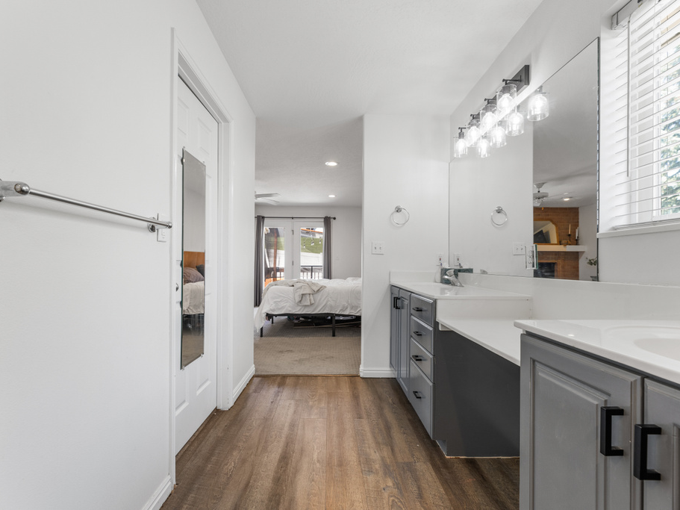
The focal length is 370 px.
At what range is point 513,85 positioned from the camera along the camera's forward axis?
214 cm

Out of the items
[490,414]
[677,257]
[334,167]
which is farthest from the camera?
[334,167]

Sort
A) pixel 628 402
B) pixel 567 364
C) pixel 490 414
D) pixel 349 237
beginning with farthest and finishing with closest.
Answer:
pixel 349 237 → pixel 490 414 → pixel 567 364 → pixel 628 402

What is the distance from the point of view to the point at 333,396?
2.83m

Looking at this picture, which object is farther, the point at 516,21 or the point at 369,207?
the point at 369,207

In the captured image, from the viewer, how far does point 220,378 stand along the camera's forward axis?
2.54m

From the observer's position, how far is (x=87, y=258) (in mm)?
1087

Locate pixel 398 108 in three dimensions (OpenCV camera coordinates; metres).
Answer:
(0.51, -1.29, 3.24)

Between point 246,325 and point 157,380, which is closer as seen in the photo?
point 157,380

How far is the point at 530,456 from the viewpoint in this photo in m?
0.99

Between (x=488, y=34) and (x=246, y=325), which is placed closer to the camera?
(x=488, y=34)

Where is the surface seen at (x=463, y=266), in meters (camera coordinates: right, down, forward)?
(1.03, 0.09, 3.03)

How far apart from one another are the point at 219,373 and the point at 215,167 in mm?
1416

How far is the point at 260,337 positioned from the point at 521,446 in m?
4.42

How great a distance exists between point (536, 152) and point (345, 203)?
644 centimetres

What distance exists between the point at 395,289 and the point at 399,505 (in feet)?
5.76

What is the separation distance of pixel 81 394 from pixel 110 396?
0.14 meters

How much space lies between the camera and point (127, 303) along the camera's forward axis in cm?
129

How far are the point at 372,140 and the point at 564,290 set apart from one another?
2.18m

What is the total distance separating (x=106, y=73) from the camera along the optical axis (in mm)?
1165

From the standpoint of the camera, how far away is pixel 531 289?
2.05 m

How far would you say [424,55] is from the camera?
241 centimetres

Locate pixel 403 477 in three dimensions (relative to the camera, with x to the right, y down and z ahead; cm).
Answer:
(30, 106, 174)
